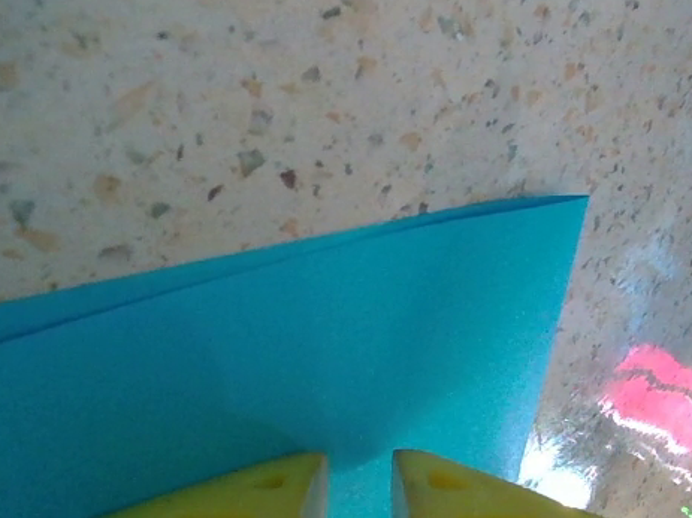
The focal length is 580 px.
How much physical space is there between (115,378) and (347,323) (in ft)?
0.105

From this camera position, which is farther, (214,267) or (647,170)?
(647,170)

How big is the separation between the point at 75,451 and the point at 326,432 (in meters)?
0.037

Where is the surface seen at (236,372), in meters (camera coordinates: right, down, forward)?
(-0.014, 0.015, 0.074)

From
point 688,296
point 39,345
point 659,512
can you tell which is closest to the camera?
point 39,345

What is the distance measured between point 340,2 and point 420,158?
0.025 meters

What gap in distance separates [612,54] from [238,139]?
72mm

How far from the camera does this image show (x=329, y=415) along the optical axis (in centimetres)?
8.7

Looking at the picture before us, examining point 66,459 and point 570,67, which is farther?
point 570,67

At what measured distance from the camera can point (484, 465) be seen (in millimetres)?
122

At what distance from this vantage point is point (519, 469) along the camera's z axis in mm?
134

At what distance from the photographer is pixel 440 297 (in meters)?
0.093

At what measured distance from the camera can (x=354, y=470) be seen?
0.096 m

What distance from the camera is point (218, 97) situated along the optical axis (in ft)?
0.199

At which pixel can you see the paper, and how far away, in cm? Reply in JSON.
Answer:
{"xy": [316, 342], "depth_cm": 8.1}

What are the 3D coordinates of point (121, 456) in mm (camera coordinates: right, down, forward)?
(-27, 23, 68)

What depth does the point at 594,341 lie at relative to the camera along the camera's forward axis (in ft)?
0.448

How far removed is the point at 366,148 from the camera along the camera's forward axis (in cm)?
7.5
